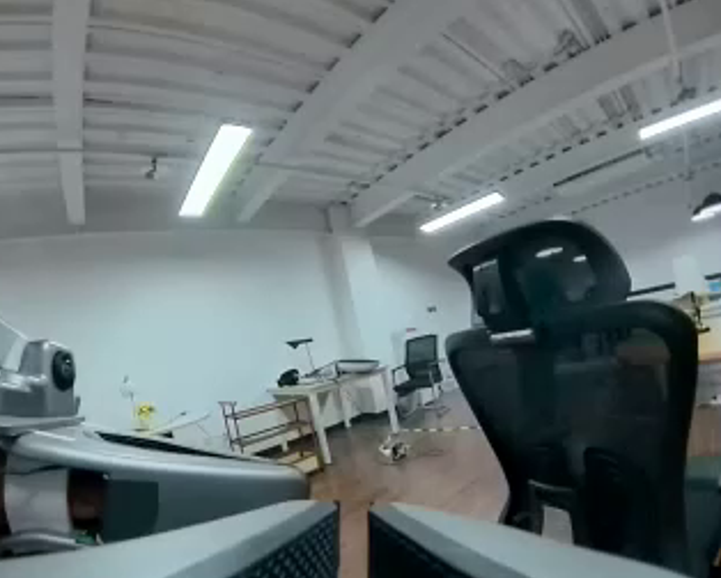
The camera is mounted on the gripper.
Can you see whether the spot at (x=673, y=313) or the chair at (x=607, y=407) is farther from the camera?
=> the chair at (x=607, y=407)
Find the depth of the spot at (x=396, y=469).
=> ~2.50 m
Straight-line distance, the spot at (x=285, y=439) to the chair at (x=607, y=407)?
=> ~3.21 m
How far from the camera would you say the spot at (x=474, y=423) is?
=> ~3.28 m
